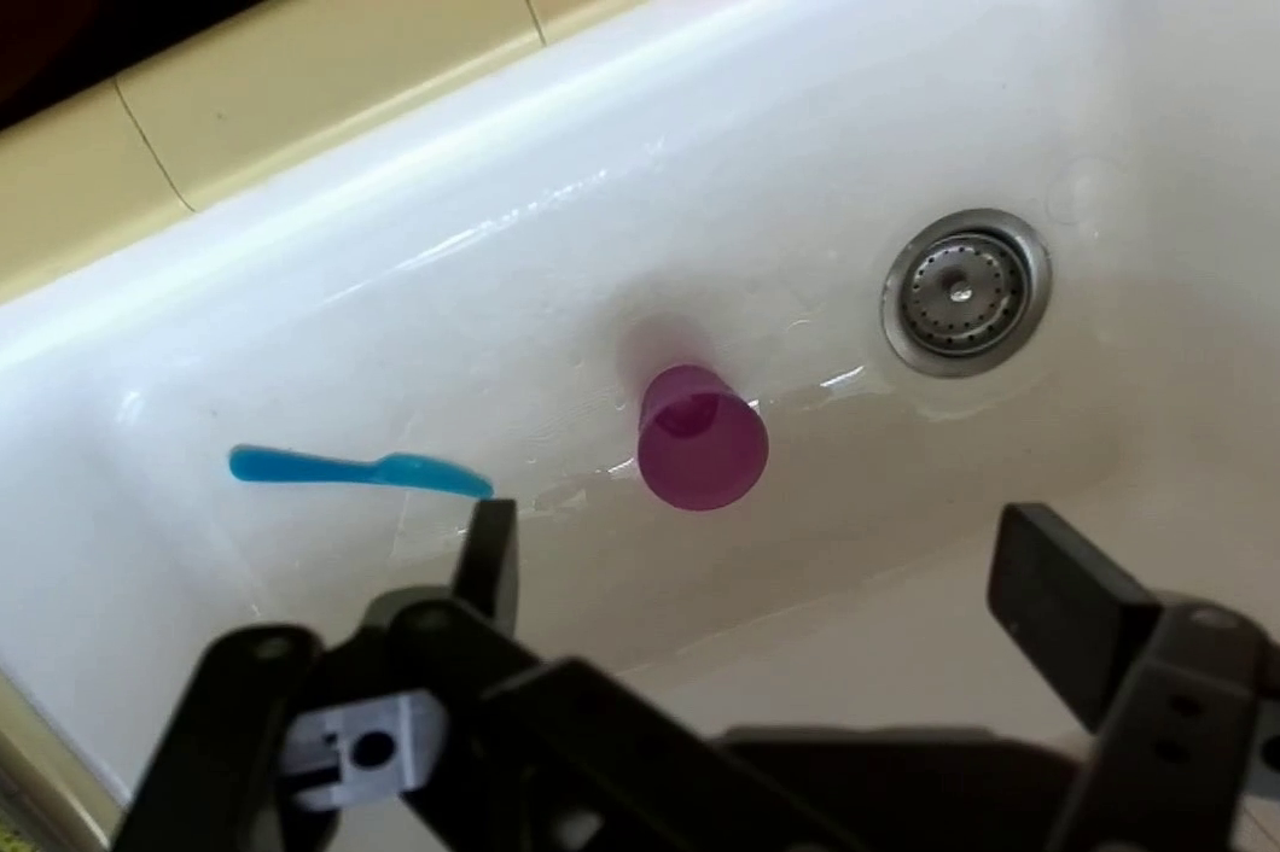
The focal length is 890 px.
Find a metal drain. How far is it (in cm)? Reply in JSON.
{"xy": [960, 292], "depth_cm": 58.6}
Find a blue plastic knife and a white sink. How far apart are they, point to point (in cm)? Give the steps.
Blue plastic knife: pixel (359, 467), depth ~ 59.6 cm
White sink: pixel (1192, 266), depth ~ 53.8 cm
Difference across the image ~ 53.4 cm
Depth difference = 59.6 - 53.8 = 5.8 cm
Straight-line distance = sqrt(difference across the image**2 + depth difference**2) = sqrt(53.4**2 + 5.8**2) = 53.7 cm
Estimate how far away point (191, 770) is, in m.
0.09
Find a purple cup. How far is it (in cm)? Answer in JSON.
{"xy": [704, 445], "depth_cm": 57.9}
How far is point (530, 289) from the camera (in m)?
0.56
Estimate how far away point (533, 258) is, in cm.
54.8
